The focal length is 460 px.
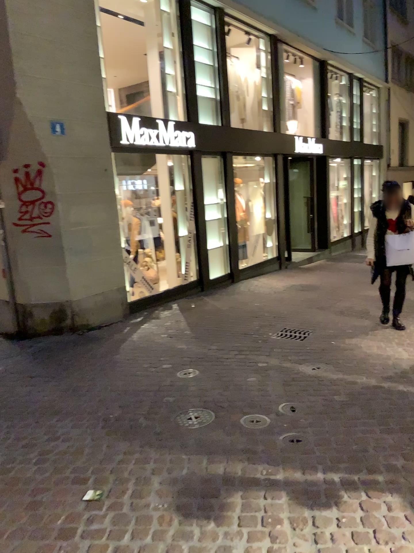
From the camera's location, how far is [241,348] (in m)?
4.86

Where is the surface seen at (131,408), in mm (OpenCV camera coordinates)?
(-560, 1035, 3453)

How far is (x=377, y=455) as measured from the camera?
2594mm

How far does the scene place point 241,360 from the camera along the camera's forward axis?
4453mm

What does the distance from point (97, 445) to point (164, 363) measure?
1.59 meters

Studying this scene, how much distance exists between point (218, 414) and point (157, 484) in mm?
890

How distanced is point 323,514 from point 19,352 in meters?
3.79

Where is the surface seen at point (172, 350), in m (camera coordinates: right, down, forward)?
(-0.36, 0.84, 4.88)

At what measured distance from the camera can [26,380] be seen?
4121 millimetres

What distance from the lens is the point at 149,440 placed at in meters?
2.95

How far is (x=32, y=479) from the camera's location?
257cm

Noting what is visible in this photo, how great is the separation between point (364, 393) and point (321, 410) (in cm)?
44

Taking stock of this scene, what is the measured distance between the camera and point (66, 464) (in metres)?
2.71

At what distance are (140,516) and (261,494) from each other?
1.99 ft

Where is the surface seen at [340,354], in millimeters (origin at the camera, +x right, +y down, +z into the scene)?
(1293, 804, 4410)

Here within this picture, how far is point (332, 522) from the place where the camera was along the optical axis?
2.08 meters

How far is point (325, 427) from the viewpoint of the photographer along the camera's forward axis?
298cm
